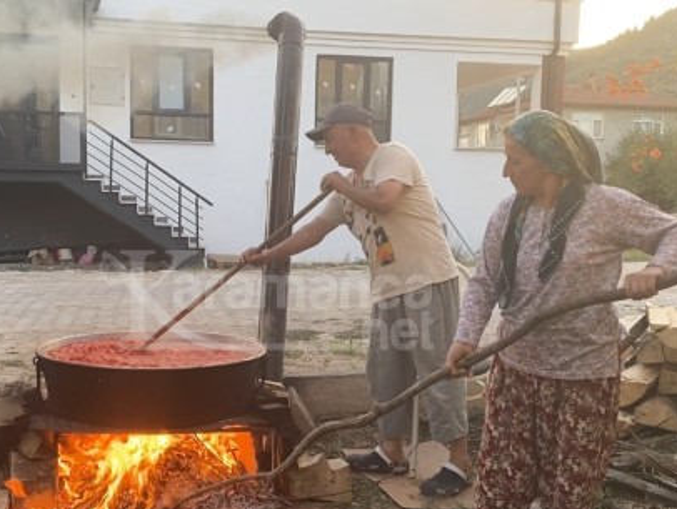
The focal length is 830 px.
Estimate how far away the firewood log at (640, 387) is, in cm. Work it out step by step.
Opposite edges: (636, 363), (636, 403)
True span ≈ 21.6 cm
Span in the image = 403 − 363 = 40 px
Distance = focal length × true span / span in the image = 830 × 21.6 / 40 = 448.2 cm
